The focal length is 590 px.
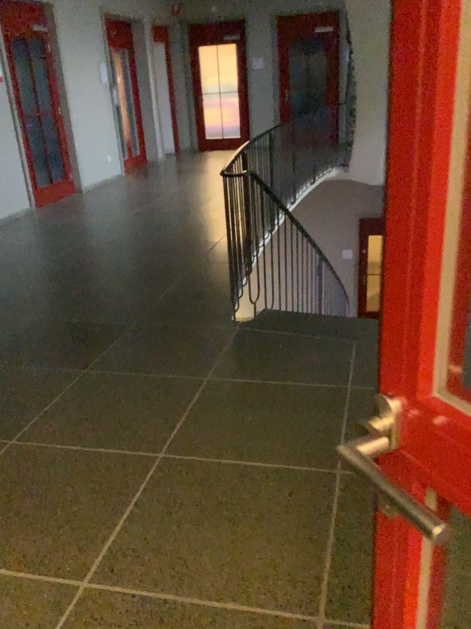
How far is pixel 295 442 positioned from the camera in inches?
96.4

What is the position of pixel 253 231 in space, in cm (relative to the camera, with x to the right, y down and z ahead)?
(11, -50, 361)

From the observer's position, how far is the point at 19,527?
2067 millimetres

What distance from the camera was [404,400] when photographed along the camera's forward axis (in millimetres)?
606

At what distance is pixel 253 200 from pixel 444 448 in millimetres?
3241

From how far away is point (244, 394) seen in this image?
2.86 meters

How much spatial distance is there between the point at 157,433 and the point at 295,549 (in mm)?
903

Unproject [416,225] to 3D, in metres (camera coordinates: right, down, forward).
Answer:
(0.17, -0.08, 0.54)

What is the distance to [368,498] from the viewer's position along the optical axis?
2.02m

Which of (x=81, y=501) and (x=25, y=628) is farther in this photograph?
(x=81, y=501)

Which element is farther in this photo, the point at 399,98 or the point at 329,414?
the point at 329,414

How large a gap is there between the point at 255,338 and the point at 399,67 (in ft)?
9.77

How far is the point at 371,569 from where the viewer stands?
4.67ft

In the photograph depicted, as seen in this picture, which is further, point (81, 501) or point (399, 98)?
point (81, 501)

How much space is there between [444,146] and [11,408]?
2734 mm

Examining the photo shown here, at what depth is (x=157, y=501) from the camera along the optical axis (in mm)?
2150

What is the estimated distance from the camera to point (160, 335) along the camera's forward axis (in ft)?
11.8

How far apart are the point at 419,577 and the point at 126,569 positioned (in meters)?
1.37

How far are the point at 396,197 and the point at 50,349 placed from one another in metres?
3.19

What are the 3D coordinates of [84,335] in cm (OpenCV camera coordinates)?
(-93, 13, 366)

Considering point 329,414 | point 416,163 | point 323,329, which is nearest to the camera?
point 416,163

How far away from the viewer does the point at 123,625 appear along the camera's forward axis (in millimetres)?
1652

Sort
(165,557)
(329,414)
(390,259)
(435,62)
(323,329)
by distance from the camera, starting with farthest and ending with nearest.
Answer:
(323,329) → (329,414) → (165,557) → (390,259) → (435,62)
